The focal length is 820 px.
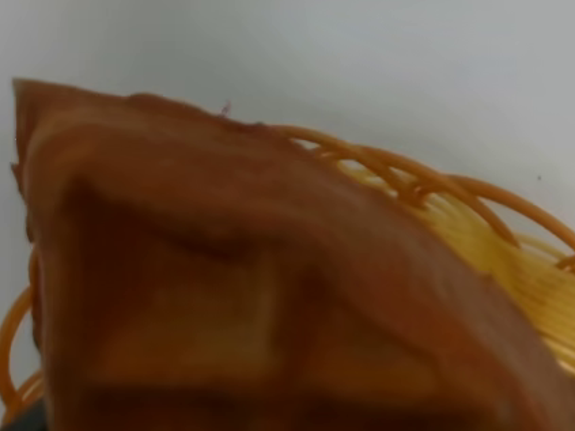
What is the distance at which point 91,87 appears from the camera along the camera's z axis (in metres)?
0.246

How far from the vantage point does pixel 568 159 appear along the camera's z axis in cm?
21.4

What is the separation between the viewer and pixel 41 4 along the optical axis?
254 mm

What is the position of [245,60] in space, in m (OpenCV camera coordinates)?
(-0.012, -0.044, 0.237)

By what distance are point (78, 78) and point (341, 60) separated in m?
0.079

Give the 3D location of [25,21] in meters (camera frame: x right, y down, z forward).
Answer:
(-0.079, -0.058, 0.254)

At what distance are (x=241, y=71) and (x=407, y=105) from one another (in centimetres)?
4.9

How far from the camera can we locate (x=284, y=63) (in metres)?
0.234

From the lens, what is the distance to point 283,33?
0.773ft

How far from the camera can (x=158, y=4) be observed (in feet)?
0.805

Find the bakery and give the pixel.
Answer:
(275,358)

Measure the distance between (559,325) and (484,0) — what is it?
94 millimetres

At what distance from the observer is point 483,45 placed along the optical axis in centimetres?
22.3

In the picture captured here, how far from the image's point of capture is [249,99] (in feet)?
0.772

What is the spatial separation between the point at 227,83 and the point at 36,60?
60 millimetres
